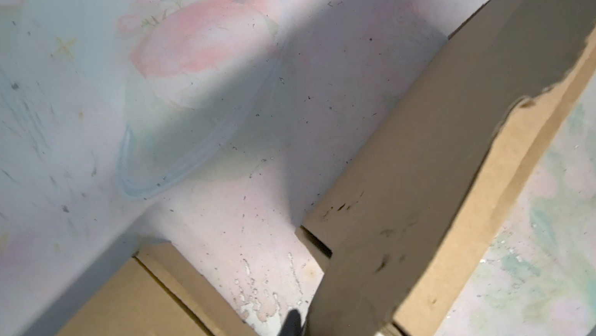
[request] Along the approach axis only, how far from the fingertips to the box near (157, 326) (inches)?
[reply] 3.0 in
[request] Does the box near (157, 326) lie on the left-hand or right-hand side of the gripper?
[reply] left
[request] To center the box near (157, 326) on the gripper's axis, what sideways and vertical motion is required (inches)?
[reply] left: 5.2 in, down: 4.5 in
